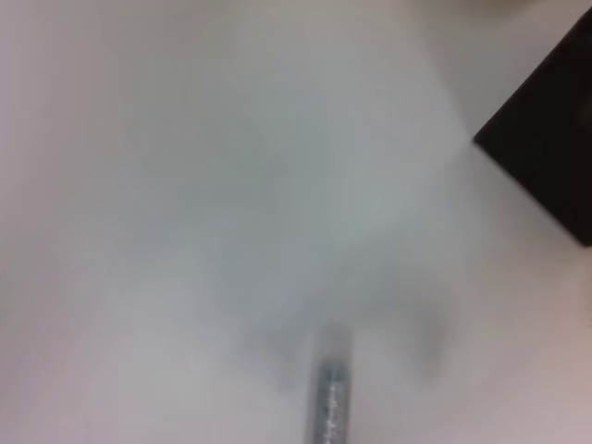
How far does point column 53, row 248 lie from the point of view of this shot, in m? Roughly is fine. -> ~0.26 m
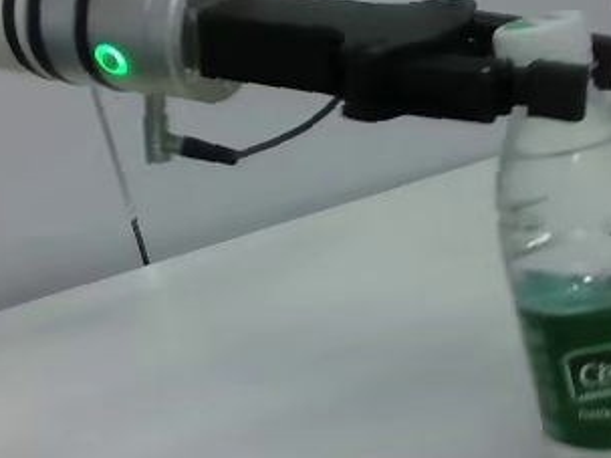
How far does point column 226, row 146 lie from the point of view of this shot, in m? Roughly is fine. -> ~0.88 m
